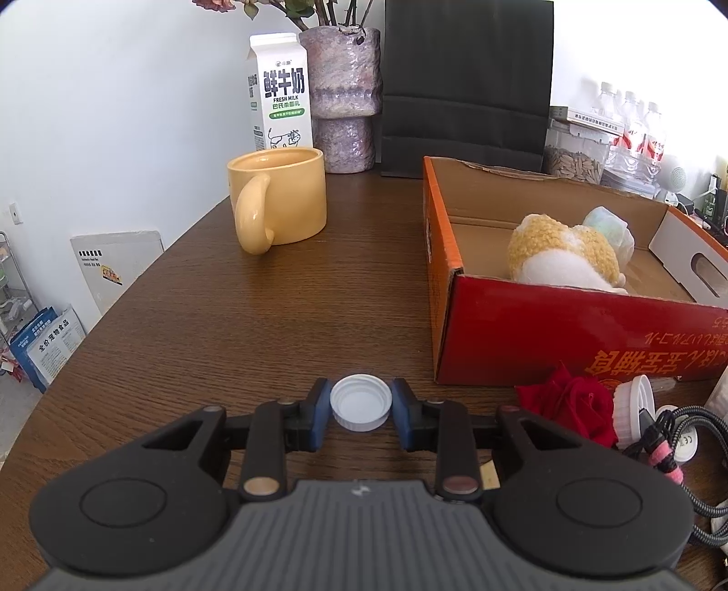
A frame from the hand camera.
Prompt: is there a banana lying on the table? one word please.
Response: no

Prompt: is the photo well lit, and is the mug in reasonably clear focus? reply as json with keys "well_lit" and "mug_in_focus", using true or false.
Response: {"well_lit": true, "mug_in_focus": true}

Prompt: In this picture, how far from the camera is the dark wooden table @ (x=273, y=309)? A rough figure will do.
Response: 232mm.

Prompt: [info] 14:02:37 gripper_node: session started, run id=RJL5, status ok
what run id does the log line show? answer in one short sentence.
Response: the run id is RJL5.

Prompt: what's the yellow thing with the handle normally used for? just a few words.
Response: drinking hot drinks

